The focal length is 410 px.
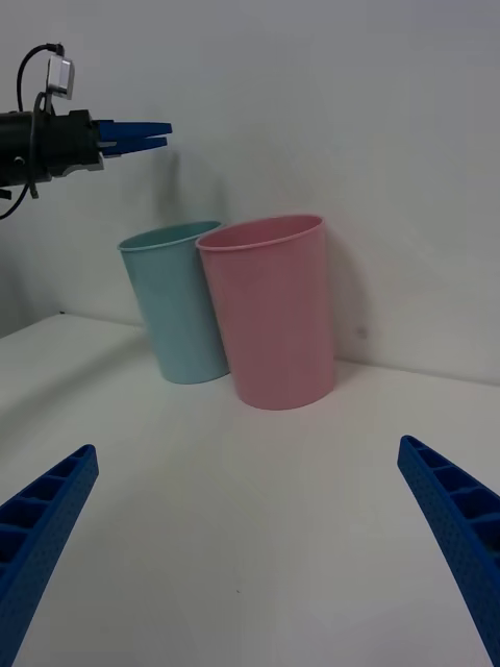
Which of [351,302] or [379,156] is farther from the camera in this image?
[351,302]

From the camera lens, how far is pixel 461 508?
0.114 meters

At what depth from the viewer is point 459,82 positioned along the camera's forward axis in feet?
1.310

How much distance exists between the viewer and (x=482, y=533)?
10.2 centimetres

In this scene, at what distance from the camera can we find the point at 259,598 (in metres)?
0.320

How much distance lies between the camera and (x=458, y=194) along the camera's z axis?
17.35 inches

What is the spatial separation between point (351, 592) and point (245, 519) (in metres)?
0.117

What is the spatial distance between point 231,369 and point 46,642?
0.339 meters

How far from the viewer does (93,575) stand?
1.193ft

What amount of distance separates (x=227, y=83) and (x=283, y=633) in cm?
61.7

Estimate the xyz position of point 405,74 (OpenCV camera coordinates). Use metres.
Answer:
(0.167, -0.274, 0.423)

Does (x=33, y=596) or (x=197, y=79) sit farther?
(x=197, y=79)

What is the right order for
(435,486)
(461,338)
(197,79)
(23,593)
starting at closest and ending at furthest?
(23,593)
(435,486)
(461,338)
(197,79)

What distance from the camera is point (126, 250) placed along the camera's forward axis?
55.9 centimetres

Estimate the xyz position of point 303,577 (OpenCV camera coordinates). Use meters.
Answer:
(0.047, 0.195, 0.327)

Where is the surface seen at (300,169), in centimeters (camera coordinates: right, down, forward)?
(7.2, -22.1, 53.9)

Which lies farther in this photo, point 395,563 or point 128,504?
point 128,504

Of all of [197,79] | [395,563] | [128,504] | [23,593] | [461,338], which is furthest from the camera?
[197,79]

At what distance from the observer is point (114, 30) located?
618 millimetres

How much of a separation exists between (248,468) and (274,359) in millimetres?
133

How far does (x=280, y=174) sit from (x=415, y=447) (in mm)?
493

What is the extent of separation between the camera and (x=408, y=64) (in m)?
0.417

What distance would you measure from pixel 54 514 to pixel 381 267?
19.49 inches
